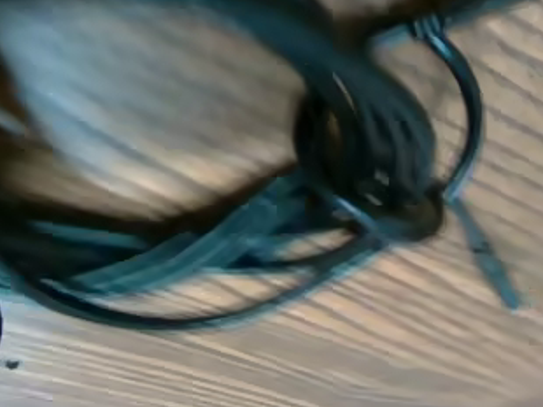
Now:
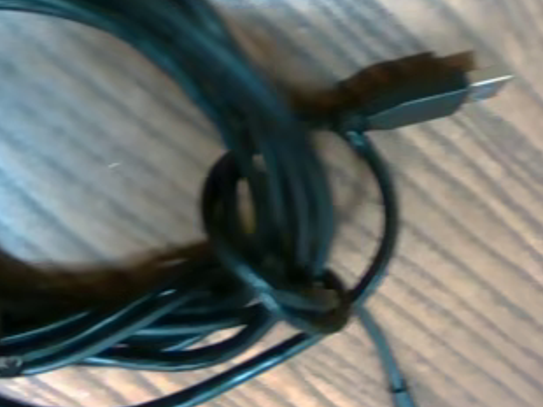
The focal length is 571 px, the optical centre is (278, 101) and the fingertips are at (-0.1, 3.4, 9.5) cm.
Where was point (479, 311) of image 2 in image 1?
out of view
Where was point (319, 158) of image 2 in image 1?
[397, 63]
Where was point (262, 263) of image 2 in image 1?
[358, 188]
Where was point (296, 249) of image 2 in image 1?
[397, 176]
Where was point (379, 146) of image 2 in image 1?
[457, 43]
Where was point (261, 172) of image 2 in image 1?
[351, 110]
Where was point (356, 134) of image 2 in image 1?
[434, 36]
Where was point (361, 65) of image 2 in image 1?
out of view
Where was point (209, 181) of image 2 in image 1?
[299, 117]
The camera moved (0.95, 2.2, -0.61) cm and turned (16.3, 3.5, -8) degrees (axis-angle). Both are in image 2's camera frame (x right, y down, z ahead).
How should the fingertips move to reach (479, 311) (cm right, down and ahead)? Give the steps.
Same point in image 1: out of view, so can't triangulate
Depth ≈ 19.7 cm
Right of the camera = (x - centre x) · depth / focal length = (479 - 278) · 19.7 / 571 = 6.9 cm
Down from the camera = (y - centre y) · depth / focal length = (311 - 101) · 19.7 / 571 = 7.2 cm
Offset = (right, down, depth) - fingertips = (6.9, 7.2, 19.7) - (-0.1, 3.4, 9.5) = (7.0, 3.8, 10.2) cm
If I closed now, would that point be between the fingertips? no
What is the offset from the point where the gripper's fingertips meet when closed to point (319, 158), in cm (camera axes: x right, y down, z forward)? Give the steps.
Same point in image 1: (397, 63)
Lens distortion: small
With the camera's turn undone = (397, 63) rotated by (-16.3, -3.5, 8) degrees = (356, 242)
Shift in y = 242 - 158 = 84 px
Pixels from centre = 242 - 101 = 141 px
Depth = (focal length · move down - pixels from centre · move ahead) / shift = (571 · 2.2 - 141 · (-0.61)) / 84 = (1256.2 - (-86.01)) / 84 = 1342.21 / 84 = 16.0 cm
Right of the camera = (x - centre x) · depth / focal length = (319 - 278) · 16.0 / 571 = 1.1 cm
Down from the camera = (y - centre y) · depth / focal length = (158 - 101) · 16.0 / 571 = 1.6 cm
Offset = (right, down, depth) - fingertips = (1.1, 1.6, 16.0) - (-0.1, 3.4, 9.5) = (1.2, -1.8, 6.5) cm
If I closed now, would that point be between the fingertips? no
